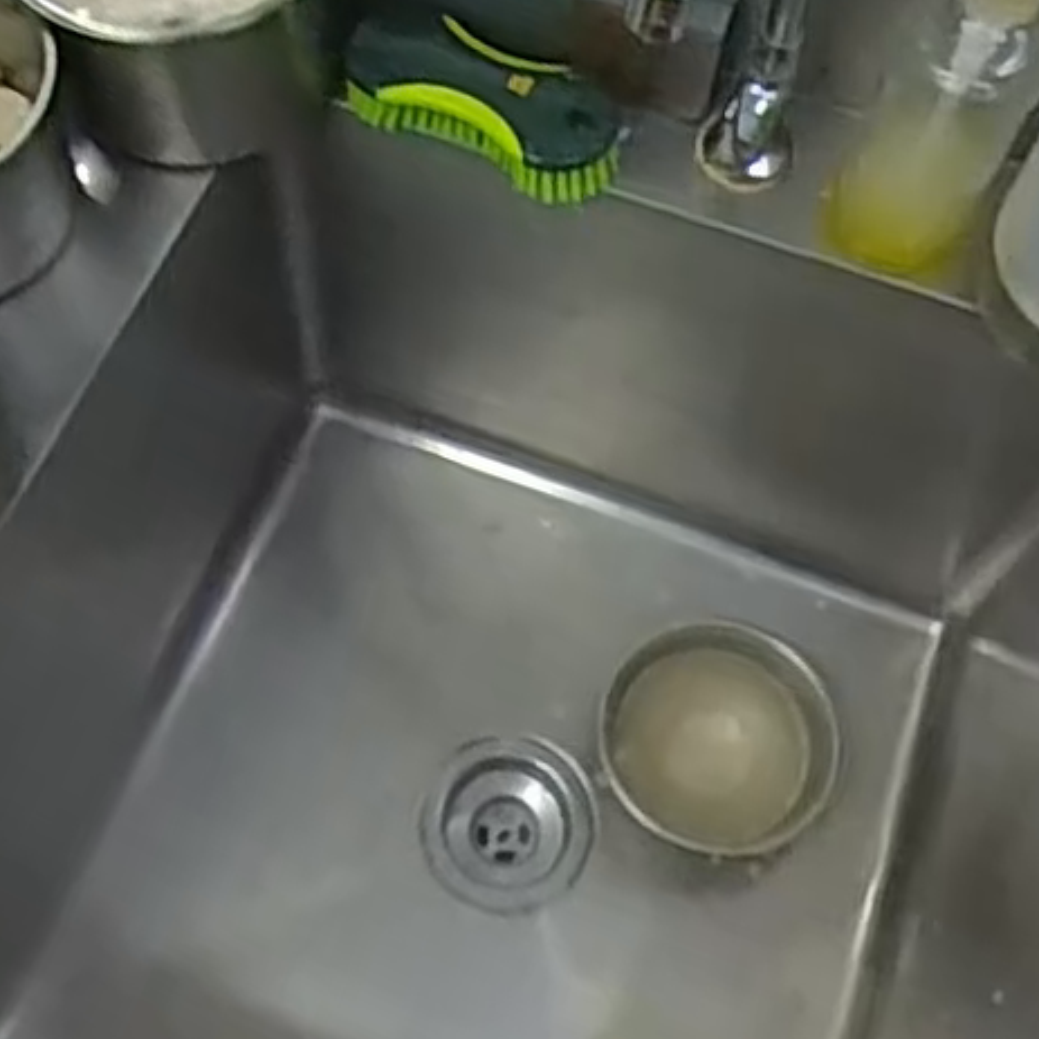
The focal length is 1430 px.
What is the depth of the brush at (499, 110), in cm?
76.5
